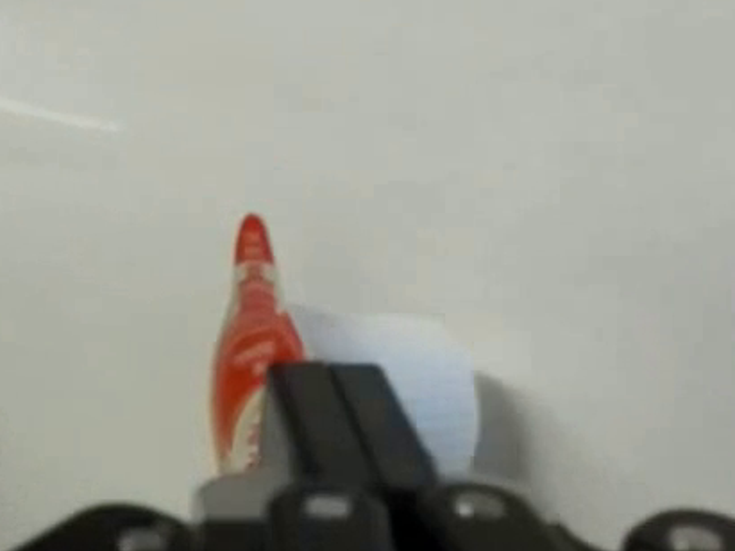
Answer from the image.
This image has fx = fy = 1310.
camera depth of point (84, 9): 32.2 cm
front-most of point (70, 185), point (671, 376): point (671, 376)
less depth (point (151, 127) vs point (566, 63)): point (566, 63)
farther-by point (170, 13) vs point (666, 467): 10.9 cm
